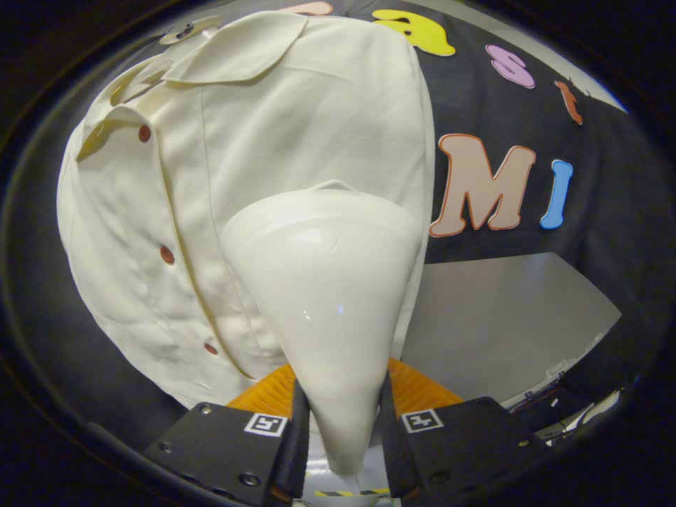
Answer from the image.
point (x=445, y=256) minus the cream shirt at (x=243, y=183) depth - 48.1 centimetres
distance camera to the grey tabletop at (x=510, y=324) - 25.9 centimetres
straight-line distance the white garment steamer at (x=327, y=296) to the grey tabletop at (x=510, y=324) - 33.4 centimetres
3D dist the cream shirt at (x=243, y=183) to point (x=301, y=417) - 14.2 centimetres
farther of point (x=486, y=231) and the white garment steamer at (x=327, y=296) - point (x=486, y=231)
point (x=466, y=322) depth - 28.3 centimetres
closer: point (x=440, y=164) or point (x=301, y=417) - point (x=301, y=417)
